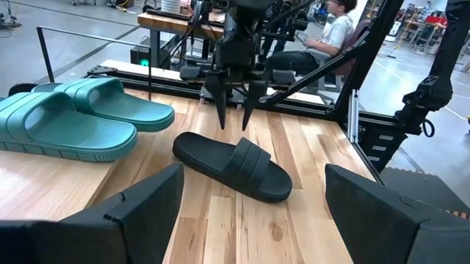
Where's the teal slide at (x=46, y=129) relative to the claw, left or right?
left

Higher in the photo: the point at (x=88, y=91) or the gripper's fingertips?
the point at (x=88, y=91)

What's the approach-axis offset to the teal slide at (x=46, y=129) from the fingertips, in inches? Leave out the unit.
9.6

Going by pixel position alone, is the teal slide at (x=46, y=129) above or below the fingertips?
above

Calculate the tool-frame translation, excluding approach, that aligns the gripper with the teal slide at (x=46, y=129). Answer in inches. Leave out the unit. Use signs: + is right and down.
-11.9, 2.4

